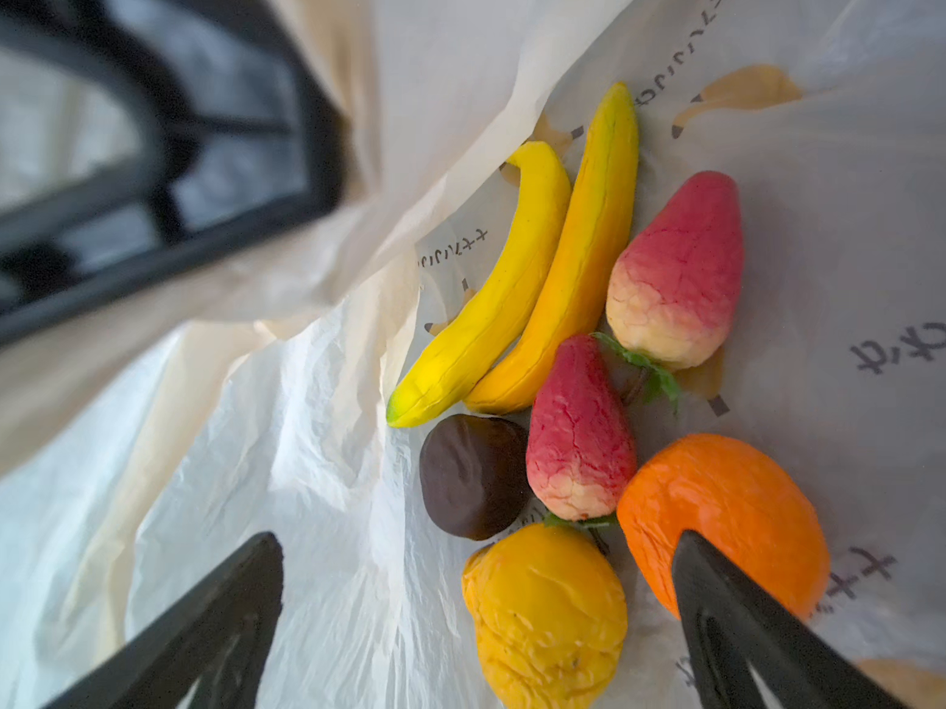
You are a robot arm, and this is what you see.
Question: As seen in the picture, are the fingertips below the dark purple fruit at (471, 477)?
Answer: yes

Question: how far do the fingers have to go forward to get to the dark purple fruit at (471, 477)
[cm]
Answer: about 8.4 cm

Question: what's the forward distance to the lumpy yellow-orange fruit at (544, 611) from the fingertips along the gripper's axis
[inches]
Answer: about 1.1 in

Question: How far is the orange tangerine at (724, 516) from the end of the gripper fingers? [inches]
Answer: about 3.1 in

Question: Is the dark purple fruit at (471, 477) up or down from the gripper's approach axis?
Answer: down

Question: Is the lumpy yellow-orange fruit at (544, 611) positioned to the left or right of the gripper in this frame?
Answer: right

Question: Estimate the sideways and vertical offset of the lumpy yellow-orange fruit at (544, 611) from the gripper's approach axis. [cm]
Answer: right: 2.4 cm, down: 6.3 cm

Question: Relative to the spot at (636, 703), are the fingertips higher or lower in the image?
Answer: higher

